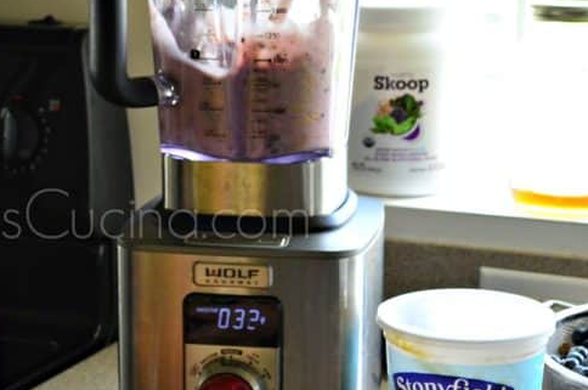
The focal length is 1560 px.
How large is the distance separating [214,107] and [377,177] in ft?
1.05

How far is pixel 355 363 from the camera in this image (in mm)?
1165

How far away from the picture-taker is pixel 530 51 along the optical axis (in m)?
1.52

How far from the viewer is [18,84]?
1.54 metres

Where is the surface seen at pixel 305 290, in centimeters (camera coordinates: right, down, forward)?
(1, 7, 115)

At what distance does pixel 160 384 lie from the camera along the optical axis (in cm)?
118

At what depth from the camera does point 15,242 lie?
157cm

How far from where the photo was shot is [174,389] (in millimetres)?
1182

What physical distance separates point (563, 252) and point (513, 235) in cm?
5

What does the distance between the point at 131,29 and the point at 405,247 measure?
0.36 m

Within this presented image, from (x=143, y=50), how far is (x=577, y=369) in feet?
1.99

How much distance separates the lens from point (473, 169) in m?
1.61

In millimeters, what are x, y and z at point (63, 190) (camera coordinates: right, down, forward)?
(-229, -5, 1535)

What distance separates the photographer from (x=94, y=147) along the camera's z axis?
5.01 ft

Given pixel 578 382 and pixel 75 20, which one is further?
pixel 75 20

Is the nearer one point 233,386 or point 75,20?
point 233,386

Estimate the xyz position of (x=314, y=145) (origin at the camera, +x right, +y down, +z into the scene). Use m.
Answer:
(0.02, -0.04, 1.23)

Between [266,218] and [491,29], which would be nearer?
[266,218]

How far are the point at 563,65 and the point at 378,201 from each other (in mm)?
252

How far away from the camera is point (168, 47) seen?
127 centimetres

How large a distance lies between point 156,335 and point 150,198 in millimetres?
435
